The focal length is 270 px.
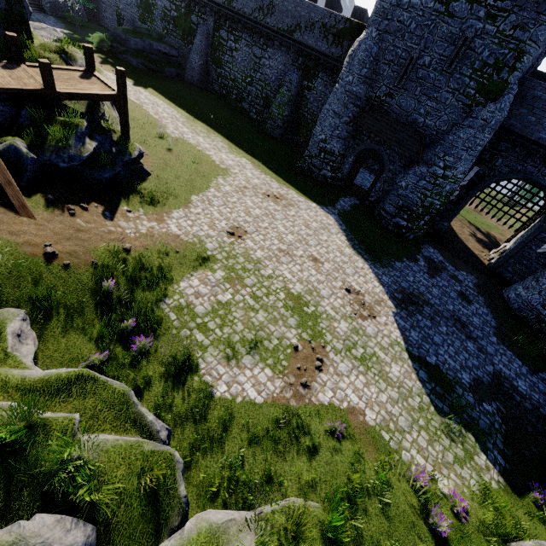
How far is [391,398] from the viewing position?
35.0 ft

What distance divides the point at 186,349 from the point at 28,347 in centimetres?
417

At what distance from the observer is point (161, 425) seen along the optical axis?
7.24 meters

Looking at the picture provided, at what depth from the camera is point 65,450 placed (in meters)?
5.05

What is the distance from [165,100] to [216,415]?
28.4 metres

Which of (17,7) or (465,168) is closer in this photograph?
(17,7)

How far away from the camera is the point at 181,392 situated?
28.5 ft

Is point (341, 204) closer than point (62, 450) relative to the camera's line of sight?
No

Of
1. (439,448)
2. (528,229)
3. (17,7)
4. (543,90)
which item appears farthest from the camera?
(528,229)

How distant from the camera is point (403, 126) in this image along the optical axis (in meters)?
19.1

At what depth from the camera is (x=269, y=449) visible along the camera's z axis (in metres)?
8.19

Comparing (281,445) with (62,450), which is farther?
(281,445)

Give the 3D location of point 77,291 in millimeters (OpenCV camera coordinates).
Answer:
(-6606, 619, 9211)

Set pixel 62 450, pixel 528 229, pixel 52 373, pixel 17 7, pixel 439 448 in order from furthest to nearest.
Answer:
pixel 528 229 > pixel 17 7 > pixel 439 448 > pixel 52 373 > pixel 62 450

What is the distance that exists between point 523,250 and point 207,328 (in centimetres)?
2379

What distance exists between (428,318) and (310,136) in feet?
68.4

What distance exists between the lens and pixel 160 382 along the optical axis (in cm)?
866

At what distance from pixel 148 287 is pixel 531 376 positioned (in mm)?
19689

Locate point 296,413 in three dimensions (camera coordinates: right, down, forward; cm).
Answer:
(79, 471, 917)

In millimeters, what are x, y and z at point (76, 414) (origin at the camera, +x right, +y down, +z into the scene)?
(-4136, 2970, 5742)

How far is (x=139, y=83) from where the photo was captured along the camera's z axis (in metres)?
27.0

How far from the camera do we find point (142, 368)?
8.77 m

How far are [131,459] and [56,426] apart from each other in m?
1.66
